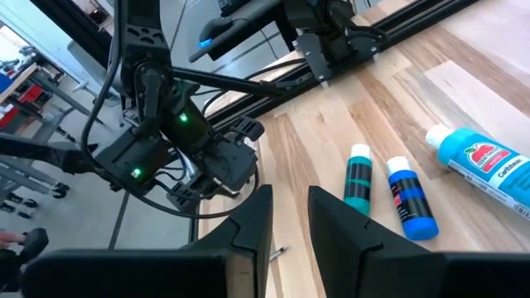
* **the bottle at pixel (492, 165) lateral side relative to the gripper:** Right.
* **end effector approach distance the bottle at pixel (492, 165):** 15 cm.
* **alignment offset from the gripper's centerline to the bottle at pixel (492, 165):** Right 22 cm, down 5 cm.
